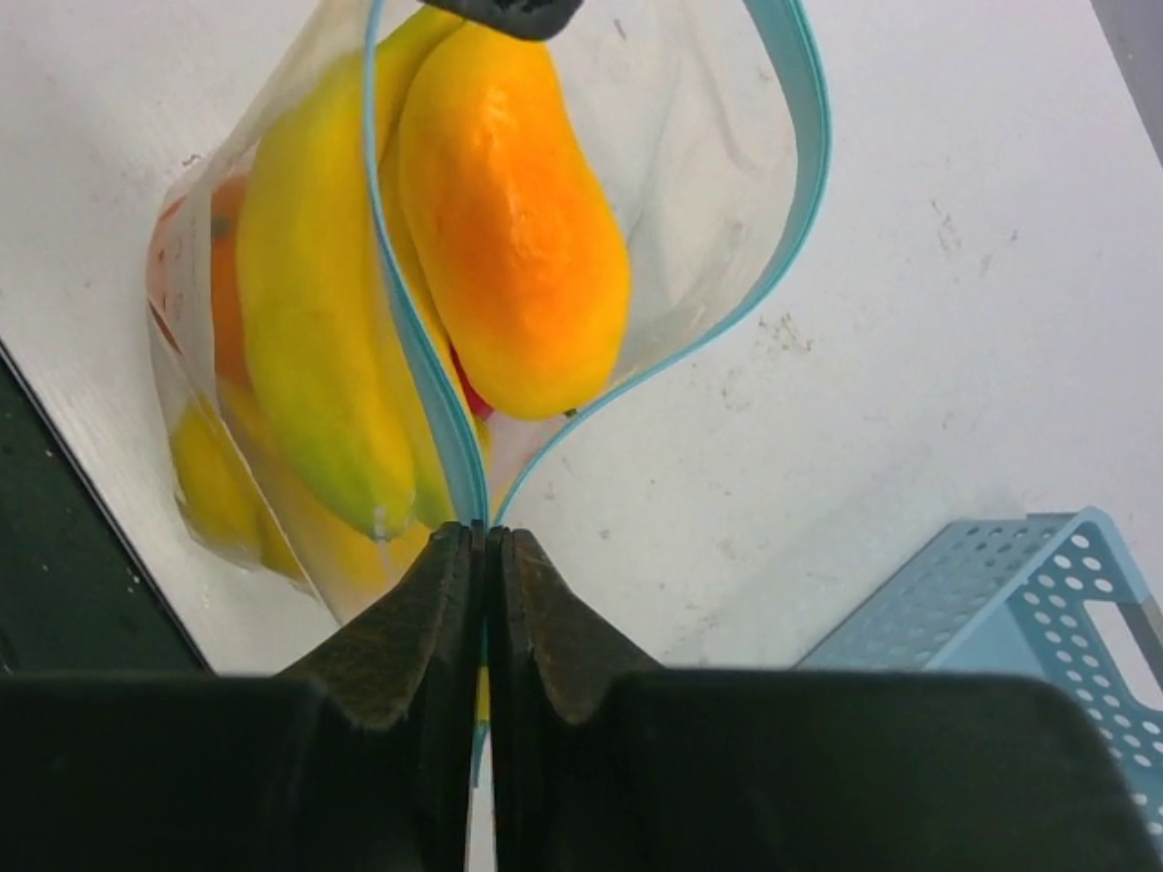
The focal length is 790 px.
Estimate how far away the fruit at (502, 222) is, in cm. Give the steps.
Physical size ≈ 5.6 cm
Edge pixels: (418, 256), (599, 185)
Apparent size = √((599 − 418)² + (256 − 185)²) = 194 px
Distance from the camera = focal length × physical size ÷ apparent size = 790 × 5.6 ÷ 194 = 22.8 cm
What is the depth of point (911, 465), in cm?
47.7
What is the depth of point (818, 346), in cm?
45.9
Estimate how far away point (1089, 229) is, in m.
0.533
